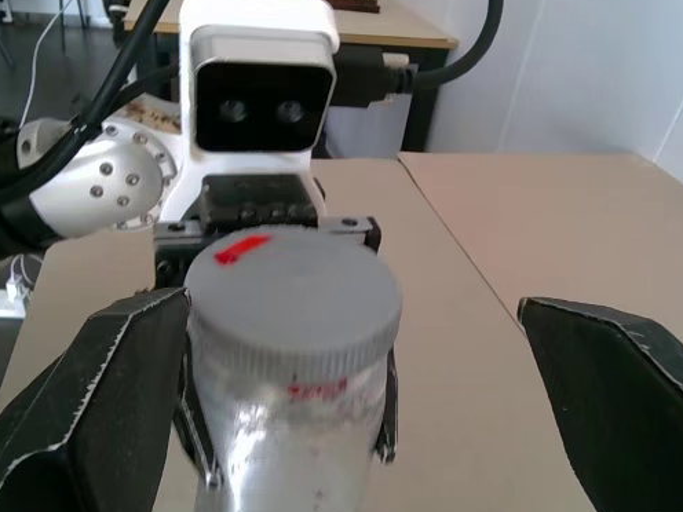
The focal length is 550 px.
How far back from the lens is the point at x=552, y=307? Its depth is about 9.4 cm.
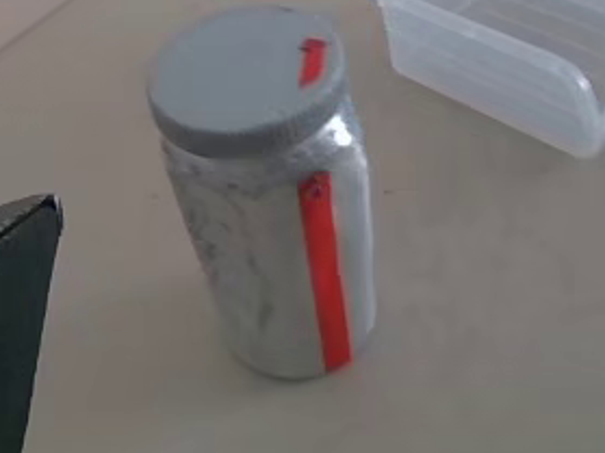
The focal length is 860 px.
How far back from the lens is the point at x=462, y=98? Its depth is about 31.5 cm.
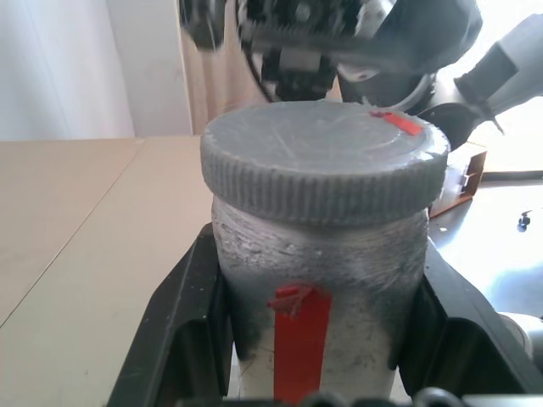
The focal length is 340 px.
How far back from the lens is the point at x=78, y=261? Its depth is about 34.2 cm.
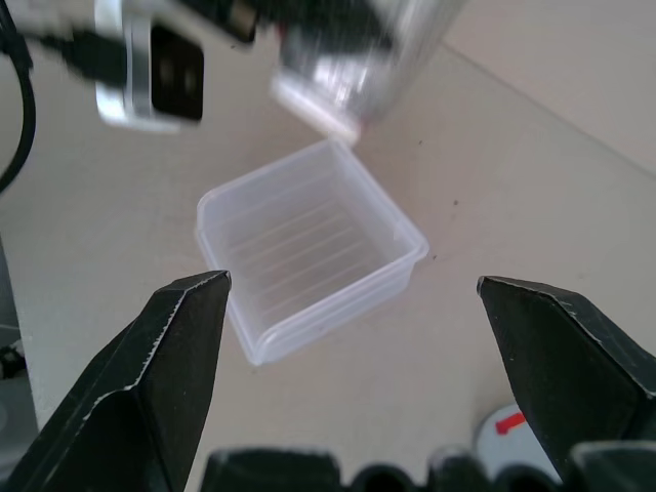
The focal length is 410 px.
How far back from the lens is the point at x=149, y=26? Its depth is about 14.6 cm.
